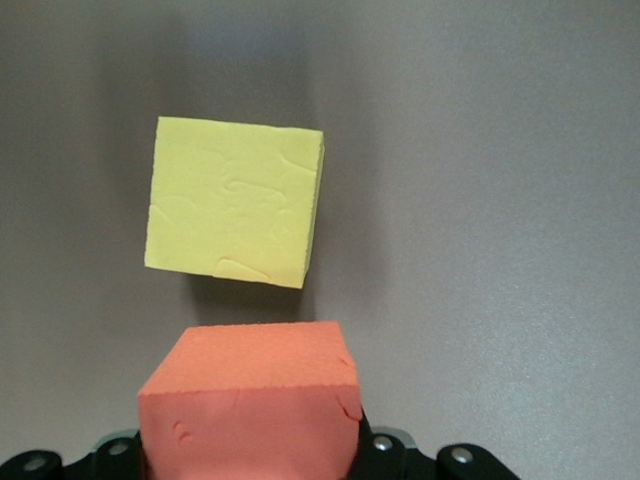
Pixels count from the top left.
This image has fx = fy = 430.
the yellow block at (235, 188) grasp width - 6.3 cm
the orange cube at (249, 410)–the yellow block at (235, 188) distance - 8.2 cm
